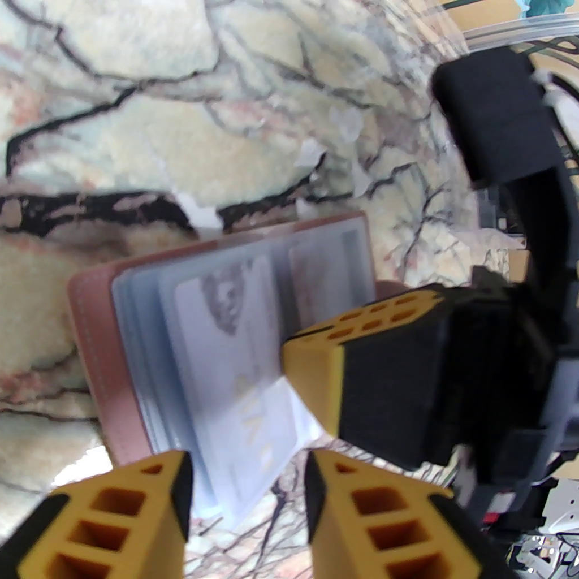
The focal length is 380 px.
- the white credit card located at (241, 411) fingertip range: 0.04 m
